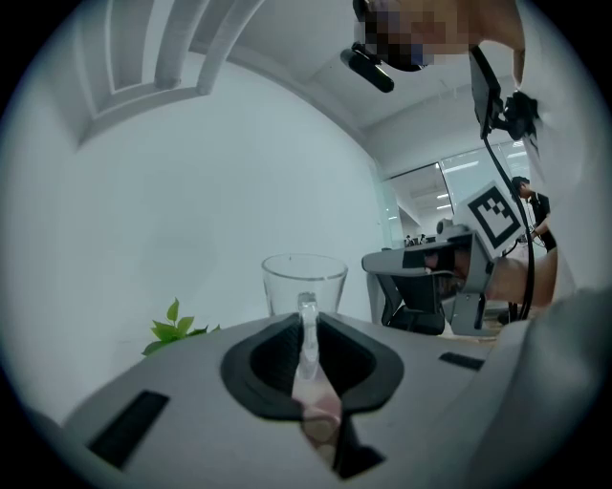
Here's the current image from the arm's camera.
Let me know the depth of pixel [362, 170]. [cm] Its depth is about 149.4 centimeters.
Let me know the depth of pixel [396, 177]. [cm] Its depth is about 205.7 centimeters.
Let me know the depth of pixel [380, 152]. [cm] Its depth is about 214.8 centimeters.
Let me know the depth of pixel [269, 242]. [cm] Its depth is about 63.4 centimeters.
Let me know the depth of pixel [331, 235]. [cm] Its depth is about 93.5 centimeters.
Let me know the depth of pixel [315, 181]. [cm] Its depth is about 89.7 centimeters.
